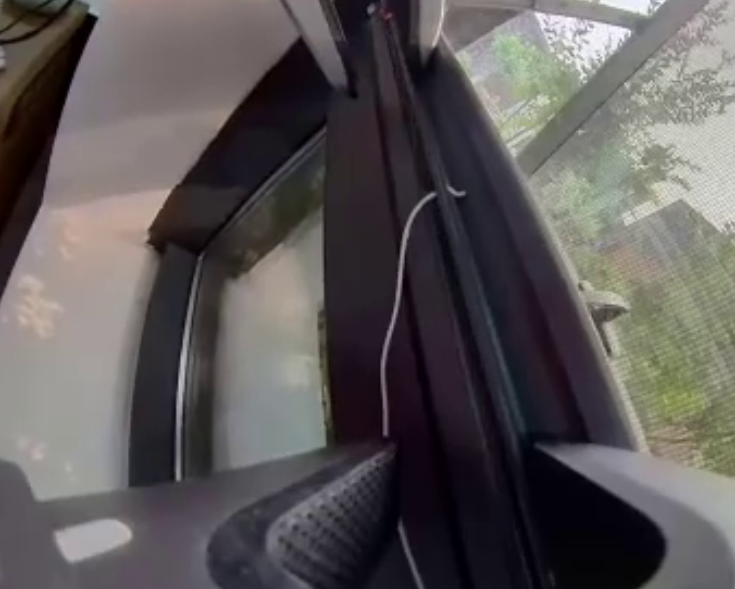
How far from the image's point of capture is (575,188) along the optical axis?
0.46m

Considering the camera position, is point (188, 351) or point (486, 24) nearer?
point (486, 24)

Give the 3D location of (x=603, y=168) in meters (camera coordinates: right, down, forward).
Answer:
(0.364, -0.204, 0.409)

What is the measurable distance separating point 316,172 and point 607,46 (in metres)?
0.52

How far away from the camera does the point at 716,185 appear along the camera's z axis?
0.832ft

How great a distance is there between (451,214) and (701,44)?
1.791ft

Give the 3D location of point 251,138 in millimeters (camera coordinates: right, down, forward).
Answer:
(-201, -252, 525)

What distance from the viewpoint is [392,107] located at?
0.16 meters

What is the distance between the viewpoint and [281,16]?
362 mm

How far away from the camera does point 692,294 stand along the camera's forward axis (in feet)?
0.90

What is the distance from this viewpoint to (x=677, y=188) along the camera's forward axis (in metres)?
0.30

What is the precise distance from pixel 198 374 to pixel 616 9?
97.7 cm

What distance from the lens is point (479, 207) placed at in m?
0.12

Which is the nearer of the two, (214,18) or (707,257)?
(707,257)

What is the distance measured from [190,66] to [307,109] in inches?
7.32

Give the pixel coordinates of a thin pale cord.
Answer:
(385,353)

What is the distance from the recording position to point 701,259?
0.874 feet

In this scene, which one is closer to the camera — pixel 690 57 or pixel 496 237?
pixel 496 237
